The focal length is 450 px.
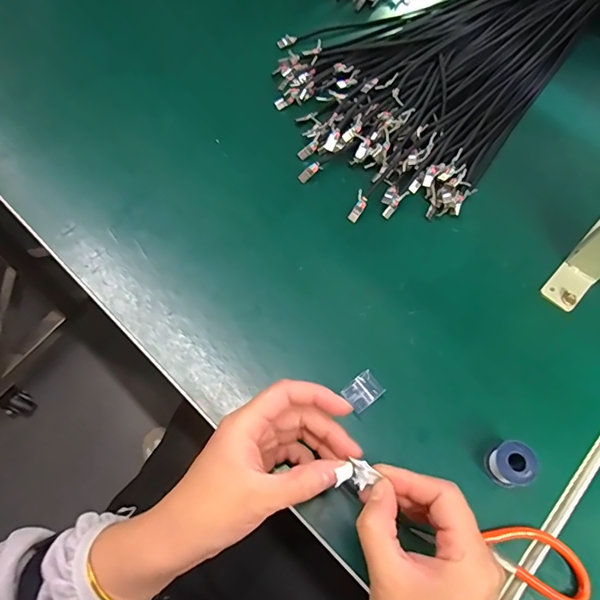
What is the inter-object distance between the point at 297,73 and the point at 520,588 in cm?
49.9

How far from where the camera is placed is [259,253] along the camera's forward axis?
40.7 centimetres

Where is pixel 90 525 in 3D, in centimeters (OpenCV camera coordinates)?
(-13.5, 14.5, 29.2)

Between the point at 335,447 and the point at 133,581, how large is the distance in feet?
0.459

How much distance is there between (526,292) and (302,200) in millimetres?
219

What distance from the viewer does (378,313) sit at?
1.271 ft

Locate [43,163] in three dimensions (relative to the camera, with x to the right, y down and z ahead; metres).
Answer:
(-0.250, -0.133, 0.440)

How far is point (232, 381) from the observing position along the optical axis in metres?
0.358

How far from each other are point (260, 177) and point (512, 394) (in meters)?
0.299

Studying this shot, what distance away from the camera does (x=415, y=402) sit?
0.357 m

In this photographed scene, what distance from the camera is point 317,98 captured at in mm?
476

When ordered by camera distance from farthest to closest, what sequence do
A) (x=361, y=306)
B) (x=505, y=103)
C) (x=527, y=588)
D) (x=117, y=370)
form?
(x=117, y=370) > (x=505, y=103) > (x=361, y=306) > (x=527, y=588)

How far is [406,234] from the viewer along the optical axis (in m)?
0.422

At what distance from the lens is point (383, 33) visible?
20.90 inches

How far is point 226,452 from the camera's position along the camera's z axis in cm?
26.4

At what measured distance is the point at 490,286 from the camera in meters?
0.399

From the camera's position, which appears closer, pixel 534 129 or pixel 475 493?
pixel 475 493

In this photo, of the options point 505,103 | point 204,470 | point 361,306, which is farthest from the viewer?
point 505,103

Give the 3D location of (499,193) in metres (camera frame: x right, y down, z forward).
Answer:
(0.195, -0.104, 0.443)

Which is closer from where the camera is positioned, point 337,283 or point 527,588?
point 527,588

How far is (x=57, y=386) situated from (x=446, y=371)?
1033 millimetres

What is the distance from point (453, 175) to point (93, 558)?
1.362 ft

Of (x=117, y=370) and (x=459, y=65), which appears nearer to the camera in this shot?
(x=459, y=65)
